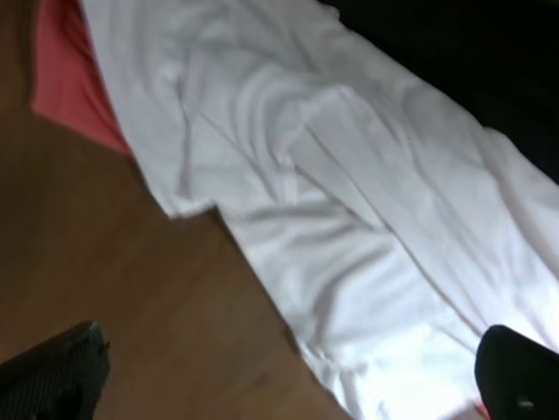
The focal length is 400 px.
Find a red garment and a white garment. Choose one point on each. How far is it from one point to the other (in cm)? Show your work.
Red garment: at (70, 101), depth ≈ 28.4 cm
White garment: at (415, 241), depth ≈ 27.5 cm
Difference in the image plane ≈ 26.5 cm
Depth difference = 28.4 - 27.5 = 0.9 cm
Total distance = √(difference in the image plane² + depth difference²) = √(26.5² + 0.9²) = 26.5 cm
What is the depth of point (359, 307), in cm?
27.8
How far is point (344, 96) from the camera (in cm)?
27.2
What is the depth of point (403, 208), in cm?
27.3
